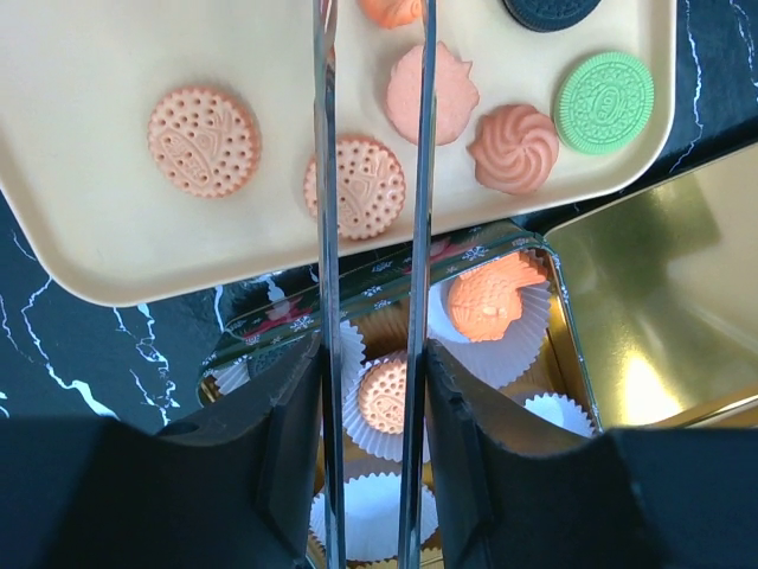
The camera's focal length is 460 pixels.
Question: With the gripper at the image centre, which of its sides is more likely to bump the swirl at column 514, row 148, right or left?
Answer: right

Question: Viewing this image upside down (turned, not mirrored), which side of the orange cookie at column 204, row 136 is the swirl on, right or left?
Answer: left

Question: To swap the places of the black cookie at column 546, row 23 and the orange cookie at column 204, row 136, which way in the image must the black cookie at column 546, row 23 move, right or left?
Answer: left

